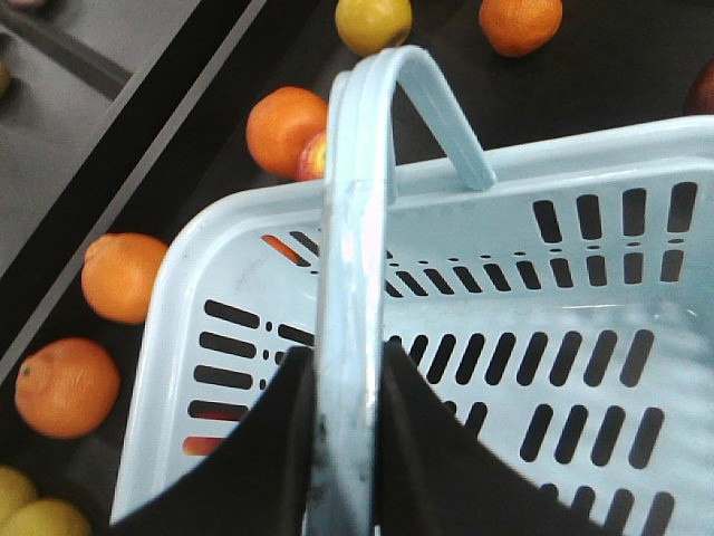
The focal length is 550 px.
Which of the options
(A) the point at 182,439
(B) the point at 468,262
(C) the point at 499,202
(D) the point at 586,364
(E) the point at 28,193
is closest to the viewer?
(C) the point at 499,202

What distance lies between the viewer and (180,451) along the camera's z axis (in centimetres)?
25.2

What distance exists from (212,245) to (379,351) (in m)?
0.184

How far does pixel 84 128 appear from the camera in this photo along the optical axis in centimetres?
79.3

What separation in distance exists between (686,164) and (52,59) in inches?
37.55

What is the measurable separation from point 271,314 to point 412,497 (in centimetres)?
25.4

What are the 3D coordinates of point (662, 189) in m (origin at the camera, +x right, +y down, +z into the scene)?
(0.118, -0.021, 0.203)

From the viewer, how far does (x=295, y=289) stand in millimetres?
324

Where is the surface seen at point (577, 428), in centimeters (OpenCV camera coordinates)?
(12.8, 9.8, 30.0)

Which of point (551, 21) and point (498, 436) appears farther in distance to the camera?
point (551, 21)

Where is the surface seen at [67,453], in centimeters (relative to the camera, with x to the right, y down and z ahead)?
(-28.4, 21.7, 58.7)

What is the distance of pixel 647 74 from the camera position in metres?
0.483

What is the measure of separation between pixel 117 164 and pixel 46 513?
38.5cm

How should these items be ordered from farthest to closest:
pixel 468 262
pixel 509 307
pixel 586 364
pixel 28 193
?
pixel 28 193
pixel 509 307
pixel 586 364
pixel 468 262

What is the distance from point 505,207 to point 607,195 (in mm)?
37

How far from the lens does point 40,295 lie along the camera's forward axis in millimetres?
672

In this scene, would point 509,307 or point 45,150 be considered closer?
point 509,307

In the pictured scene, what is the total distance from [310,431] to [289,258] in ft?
0.733

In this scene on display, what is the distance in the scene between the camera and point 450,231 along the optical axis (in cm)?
25.7

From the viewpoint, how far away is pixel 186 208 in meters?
0.661

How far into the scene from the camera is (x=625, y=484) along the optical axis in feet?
0.909

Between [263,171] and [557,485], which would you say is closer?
[557,485]

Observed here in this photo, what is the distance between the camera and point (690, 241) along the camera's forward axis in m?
0.236
